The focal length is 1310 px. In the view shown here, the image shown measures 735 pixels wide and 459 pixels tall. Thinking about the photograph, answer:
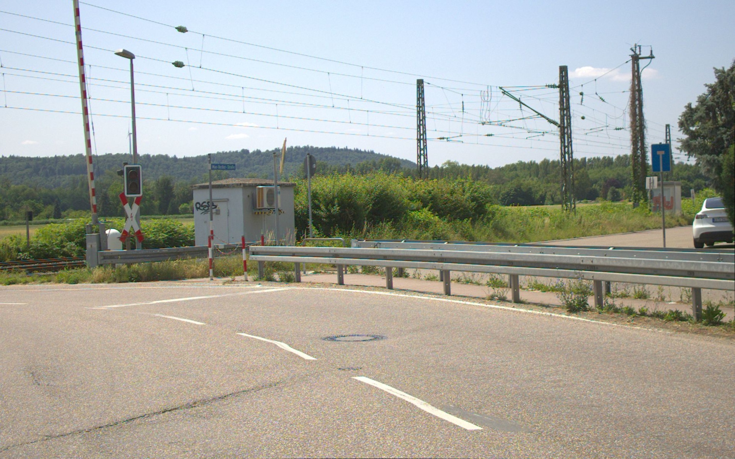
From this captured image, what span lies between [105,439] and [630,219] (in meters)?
64.7

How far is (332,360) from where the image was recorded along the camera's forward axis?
1328cm

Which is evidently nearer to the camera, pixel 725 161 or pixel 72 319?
pixel 72 319

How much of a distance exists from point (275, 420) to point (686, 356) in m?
5.27

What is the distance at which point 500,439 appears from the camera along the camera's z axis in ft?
28.1

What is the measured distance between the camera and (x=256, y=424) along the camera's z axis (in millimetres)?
9399

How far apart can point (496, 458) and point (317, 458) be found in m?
1.09

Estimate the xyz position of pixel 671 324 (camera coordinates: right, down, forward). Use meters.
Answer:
(3.60, 1.17, 15.41)

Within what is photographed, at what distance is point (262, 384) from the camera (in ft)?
37.8

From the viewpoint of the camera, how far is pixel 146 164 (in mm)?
32155

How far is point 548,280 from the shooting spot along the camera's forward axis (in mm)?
21231

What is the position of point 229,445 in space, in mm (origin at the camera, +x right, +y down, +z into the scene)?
(-883, 1426, 8548)

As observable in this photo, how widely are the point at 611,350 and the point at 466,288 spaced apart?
867 cm

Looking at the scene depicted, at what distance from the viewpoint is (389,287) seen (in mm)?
22731

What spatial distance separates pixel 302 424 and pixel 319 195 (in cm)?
3147

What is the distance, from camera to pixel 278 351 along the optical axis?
13.8m

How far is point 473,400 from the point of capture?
10.4 m

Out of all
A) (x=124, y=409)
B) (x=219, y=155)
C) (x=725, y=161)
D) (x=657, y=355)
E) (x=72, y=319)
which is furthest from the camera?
(x=219, y=155)

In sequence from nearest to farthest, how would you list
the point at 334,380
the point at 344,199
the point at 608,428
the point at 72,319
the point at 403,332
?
the point at 608,428 < the point at 334,380 < the point at 403,332 < the point at 72,319 < the point at 344,199

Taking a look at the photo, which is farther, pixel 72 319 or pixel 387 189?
pixel 387 189

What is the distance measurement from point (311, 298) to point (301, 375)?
927 centimetres

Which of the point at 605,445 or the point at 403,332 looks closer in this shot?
the point at 605,445

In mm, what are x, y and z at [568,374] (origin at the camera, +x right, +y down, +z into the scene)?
(1839, 1349, 11878)
